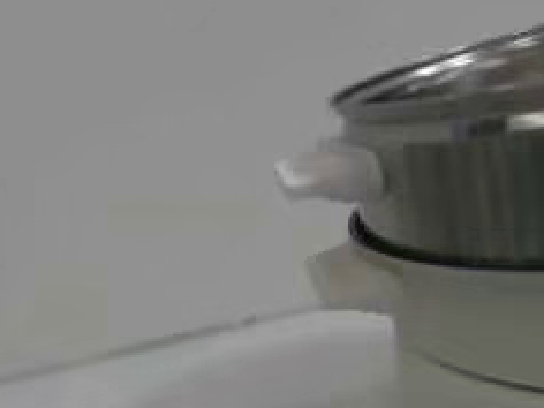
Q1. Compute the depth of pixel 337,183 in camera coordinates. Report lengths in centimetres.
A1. 37.6 centimetres

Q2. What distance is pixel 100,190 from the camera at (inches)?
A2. 28.2 inches

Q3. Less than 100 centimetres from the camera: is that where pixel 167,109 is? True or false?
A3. True

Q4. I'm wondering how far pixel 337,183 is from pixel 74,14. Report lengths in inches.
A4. 16.1 inches

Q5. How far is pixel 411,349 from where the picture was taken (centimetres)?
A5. 39.9 centimetres

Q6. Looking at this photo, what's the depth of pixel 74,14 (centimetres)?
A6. 68.4 centimetres

